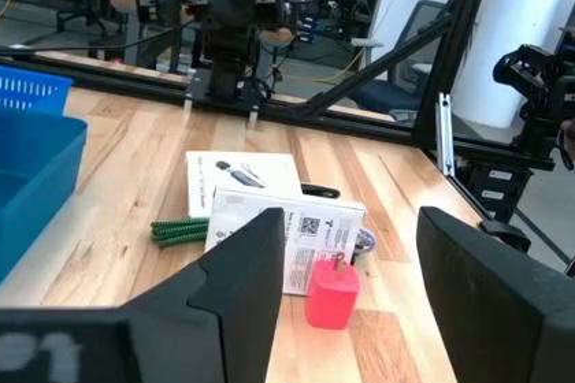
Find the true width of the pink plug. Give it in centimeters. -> approx. 3.5 cm
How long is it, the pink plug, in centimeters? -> approx. 5.4 cm
